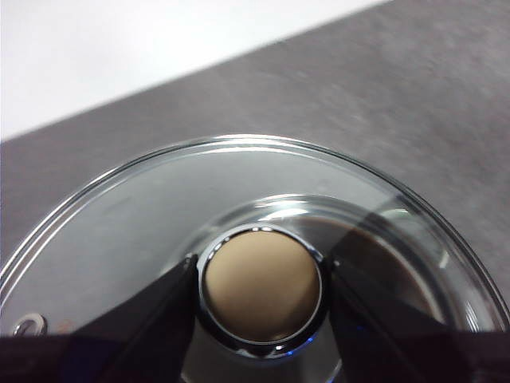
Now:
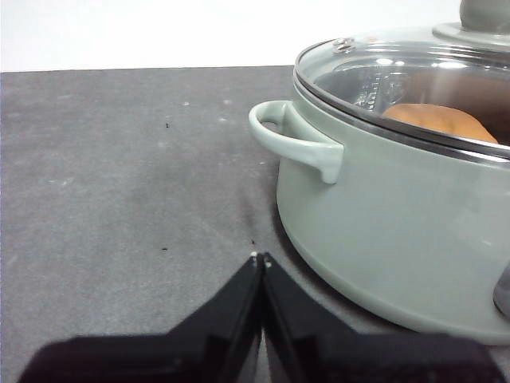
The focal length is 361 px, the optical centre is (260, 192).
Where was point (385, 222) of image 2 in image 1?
out of view
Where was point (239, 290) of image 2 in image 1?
on the gripper
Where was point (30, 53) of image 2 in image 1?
out of view
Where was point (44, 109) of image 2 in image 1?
out of view
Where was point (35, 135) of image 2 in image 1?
out of view
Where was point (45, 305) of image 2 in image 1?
out of view
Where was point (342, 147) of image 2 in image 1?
out of view
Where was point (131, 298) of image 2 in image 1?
out of view
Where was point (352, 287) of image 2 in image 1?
out of view
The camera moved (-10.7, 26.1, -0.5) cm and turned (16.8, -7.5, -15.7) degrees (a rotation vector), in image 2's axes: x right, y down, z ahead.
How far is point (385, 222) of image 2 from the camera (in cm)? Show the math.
In image 1: out of view, so can't triangulate
Estimated depth ≈ 19.1 cm
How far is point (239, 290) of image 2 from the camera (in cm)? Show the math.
In image 1: it moves with the camera, so can't triangulate
Estimated depth ≈ 10.0 cm
